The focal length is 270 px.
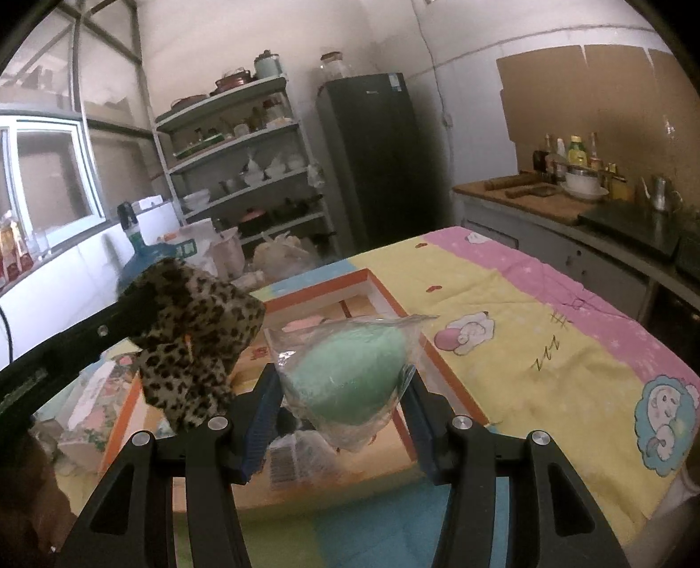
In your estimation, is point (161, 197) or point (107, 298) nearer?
point (107, 298)

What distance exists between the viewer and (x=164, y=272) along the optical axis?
0.124 metres

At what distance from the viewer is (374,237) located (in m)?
1.892

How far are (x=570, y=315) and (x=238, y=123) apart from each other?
2285 millimetres

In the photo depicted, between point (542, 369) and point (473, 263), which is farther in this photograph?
point (473, 263)

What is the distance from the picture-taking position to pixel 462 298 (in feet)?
0.901

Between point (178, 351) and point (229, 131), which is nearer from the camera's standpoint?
point (178, 351)

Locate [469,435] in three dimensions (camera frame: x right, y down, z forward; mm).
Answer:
(36, 45, 68)

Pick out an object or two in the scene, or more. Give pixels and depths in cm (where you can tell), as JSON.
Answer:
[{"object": "pastel cartoon cloth", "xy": [549, 332], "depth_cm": 19.5}, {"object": "clear plastic bag", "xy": [349, 377]}]

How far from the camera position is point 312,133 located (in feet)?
6.339

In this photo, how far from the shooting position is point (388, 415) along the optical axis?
10.0cm

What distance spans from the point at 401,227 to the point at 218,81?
1715mm

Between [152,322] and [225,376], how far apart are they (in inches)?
2.35

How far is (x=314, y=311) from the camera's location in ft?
1.039

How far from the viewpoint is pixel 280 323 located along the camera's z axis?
0.310 m

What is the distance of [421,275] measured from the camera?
34.2 cm

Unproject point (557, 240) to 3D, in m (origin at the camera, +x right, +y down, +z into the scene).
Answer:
(0.589, -0.134, 0.610)

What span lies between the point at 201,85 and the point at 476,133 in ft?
6.784
